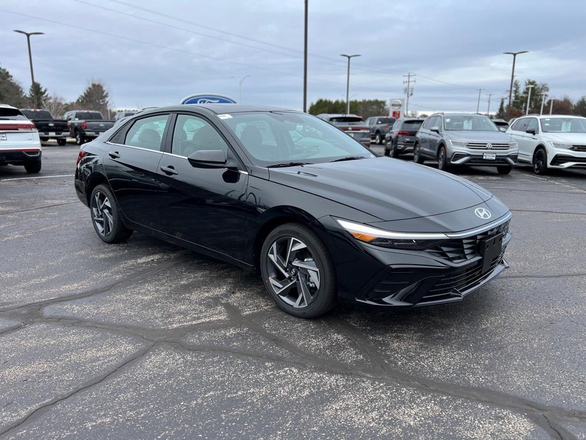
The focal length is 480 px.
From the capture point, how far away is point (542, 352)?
3.16 metres

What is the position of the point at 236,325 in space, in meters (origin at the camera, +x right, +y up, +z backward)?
(-0.42, -0.78, -3.57)

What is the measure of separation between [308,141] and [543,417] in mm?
2978

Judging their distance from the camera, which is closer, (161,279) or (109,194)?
(161,279)

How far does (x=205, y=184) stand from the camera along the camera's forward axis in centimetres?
416

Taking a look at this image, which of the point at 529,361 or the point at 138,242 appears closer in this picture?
the point at 529,361

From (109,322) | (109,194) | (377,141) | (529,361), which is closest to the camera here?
(529,361)

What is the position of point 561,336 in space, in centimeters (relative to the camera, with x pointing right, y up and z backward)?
(188, -81, -338)

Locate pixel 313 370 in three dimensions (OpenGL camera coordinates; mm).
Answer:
(125, -927, -2955)

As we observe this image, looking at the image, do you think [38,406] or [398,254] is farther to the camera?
[398,254]

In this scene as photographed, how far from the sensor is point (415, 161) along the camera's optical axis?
15812 millimetres

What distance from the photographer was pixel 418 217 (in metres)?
3.18

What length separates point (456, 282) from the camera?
3.26m

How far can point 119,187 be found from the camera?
5.23 meters

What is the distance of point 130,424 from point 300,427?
0.87 metres

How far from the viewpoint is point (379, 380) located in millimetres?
2859

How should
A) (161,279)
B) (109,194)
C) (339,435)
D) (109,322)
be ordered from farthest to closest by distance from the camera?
1. (109,194)
2. (161,279)
3. (109,322)
4. (339,435)

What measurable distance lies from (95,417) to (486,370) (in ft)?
7.42

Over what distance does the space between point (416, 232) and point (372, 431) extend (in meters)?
1.26

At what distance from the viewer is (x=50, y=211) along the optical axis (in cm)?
768

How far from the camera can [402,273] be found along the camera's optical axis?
309 centimetres

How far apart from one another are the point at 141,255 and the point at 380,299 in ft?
10.2

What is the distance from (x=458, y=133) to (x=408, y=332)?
10.7 m
